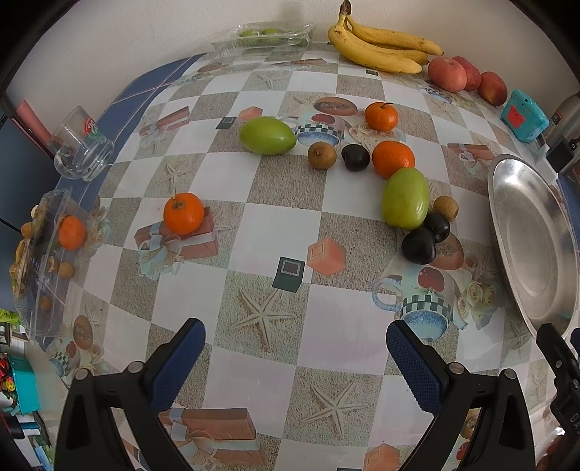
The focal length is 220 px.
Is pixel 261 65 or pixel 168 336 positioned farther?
pixel 261 65

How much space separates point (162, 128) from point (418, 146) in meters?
0.337

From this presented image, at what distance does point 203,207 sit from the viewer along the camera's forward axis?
7.64 inches

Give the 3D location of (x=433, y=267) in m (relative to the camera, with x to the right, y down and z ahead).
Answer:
(0.117, 0.010, 0.160)

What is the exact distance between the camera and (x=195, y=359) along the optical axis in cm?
8.9

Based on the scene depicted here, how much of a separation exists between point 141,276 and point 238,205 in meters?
0.117

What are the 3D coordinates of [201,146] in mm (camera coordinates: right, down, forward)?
(-107, -126, 220)

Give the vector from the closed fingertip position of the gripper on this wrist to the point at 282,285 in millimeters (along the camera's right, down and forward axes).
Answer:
(-8, -12, 35)

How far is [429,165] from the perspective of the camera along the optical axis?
0.629 feet

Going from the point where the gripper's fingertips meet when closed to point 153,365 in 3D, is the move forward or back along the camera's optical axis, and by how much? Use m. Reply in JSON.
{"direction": "back", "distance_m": 0.067}

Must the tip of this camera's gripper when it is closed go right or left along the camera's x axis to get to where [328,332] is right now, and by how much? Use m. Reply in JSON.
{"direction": "right", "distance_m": 0.025}

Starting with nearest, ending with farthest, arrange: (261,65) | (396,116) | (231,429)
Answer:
(231,429)
(396,116)
(261,65)

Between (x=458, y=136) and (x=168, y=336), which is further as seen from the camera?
(x=458, y=136)

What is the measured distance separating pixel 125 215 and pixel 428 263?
0.316 m

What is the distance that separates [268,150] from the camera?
190mm

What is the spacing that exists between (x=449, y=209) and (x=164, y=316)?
26.1cm

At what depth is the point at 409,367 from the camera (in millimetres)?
79

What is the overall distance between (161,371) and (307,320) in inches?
4.36

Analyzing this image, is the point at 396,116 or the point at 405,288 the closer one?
the point at 405,288

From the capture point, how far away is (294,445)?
0.125 metres

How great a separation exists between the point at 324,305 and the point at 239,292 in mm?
65

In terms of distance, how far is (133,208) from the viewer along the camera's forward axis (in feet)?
0.667

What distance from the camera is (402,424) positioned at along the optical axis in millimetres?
123

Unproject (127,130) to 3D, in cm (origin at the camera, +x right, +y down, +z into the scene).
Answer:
(-29.1, -21.9, 26.2)

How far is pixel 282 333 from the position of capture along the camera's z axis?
15.5 cm

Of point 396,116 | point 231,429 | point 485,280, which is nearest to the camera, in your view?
point 231,429

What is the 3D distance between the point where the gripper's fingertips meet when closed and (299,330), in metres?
0.032
